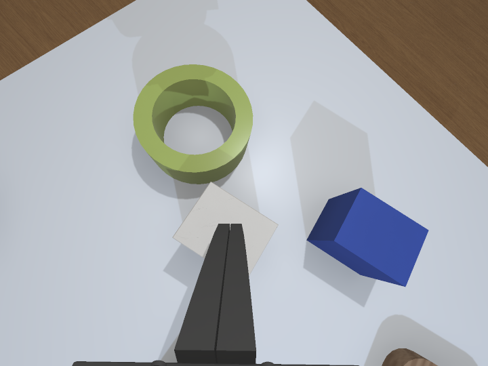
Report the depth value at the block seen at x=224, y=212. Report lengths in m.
0.182 m
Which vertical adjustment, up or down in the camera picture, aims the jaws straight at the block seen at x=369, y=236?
Down
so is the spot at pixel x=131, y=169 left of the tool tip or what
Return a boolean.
True
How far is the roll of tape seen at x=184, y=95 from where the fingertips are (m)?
0.163 m
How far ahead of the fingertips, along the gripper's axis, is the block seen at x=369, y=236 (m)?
0.031 m
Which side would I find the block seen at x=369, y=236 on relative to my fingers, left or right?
Right
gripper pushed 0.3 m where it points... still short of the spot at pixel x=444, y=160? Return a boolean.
False
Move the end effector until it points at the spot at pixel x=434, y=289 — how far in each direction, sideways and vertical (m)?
0.211 m right and 0.124 m down
